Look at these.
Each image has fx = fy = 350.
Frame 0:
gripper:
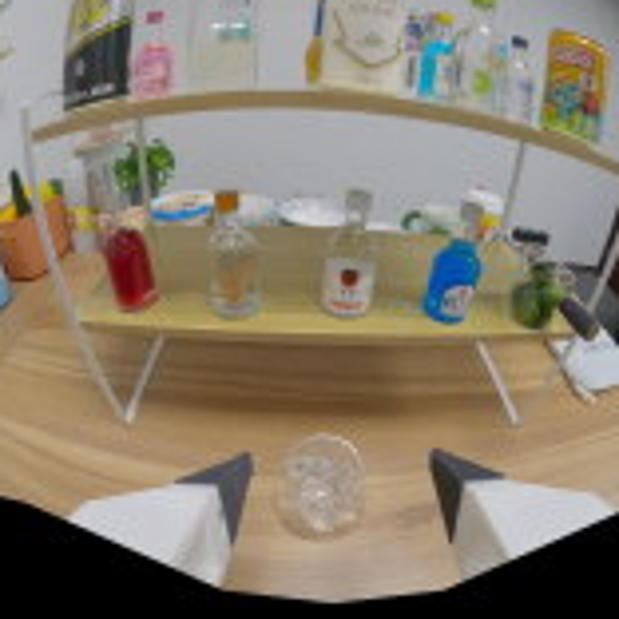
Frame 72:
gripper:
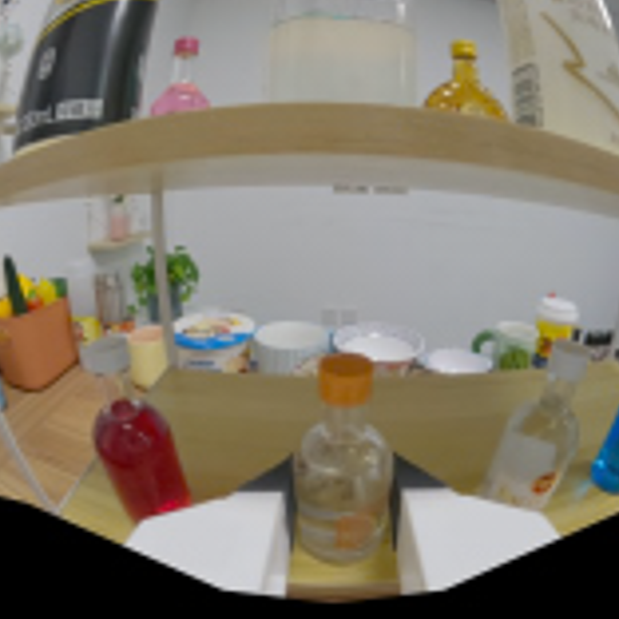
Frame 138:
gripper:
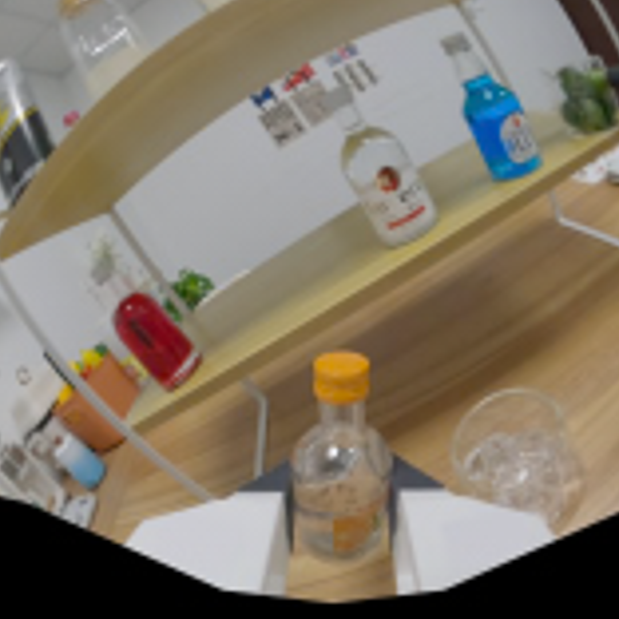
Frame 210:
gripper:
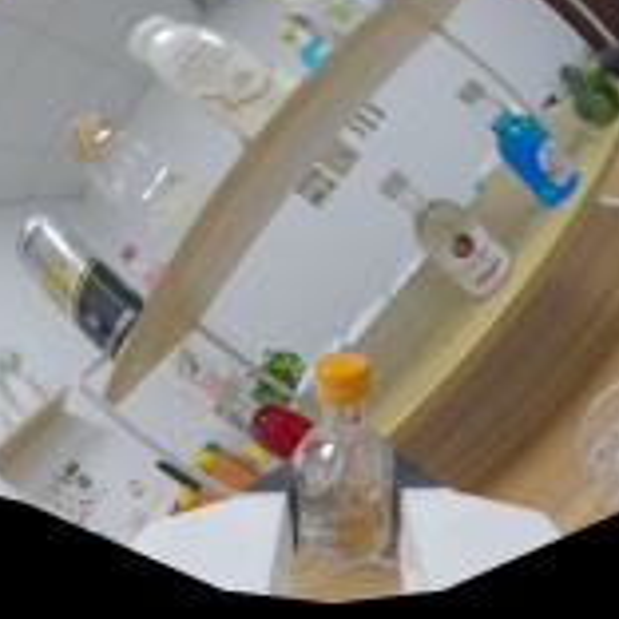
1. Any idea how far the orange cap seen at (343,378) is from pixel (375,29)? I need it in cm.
18.2 cm
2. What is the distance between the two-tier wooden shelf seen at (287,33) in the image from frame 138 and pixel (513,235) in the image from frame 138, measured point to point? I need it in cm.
39.4 cm
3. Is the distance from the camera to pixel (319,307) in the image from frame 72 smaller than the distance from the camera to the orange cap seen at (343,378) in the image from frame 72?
no
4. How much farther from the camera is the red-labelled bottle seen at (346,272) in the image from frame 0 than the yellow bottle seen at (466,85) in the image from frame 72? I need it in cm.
8.5 cm
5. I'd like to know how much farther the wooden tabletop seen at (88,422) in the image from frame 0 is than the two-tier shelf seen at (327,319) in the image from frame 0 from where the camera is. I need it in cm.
7.2 cm
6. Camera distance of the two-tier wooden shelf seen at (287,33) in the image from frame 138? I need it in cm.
18.4 cm
